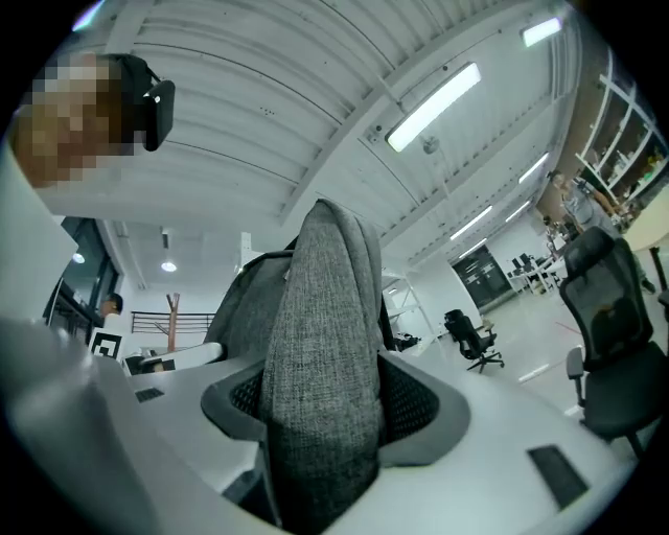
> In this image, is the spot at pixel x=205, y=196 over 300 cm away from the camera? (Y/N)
N
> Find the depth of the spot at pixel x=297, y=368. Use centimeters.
Looks like 6.8 cm.
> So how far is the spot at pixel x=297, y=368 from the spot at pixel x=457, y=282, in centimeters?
roughly 455.8 cm
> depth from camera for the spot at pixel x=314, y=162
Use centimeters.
Its depth is about 129.8 cm.
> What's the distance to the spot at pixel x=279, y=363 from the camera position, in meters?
0.069 m.
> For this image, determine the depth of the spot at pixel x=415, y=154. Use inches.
52.4 in.
